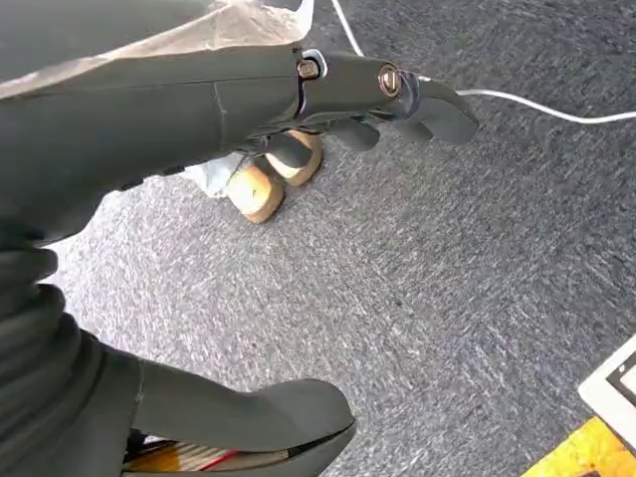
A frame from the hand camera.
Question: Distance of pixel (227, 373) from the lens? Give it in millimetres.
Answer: That's 852 mm.

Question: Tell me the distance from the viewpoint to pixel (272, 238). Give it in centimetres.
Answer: Pixel (272, 238) sits about 93.0 cm away.

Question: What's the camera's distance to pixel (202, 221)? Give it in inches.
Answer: That's 43.2 in.

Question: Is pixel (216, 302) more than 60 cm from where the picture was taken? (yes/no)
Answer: Yes.

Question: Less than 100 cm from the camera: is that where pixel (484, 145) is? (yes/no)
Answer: Yes.

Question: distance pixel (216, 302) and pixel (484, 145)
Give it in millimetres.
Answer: Close to 630 mm.

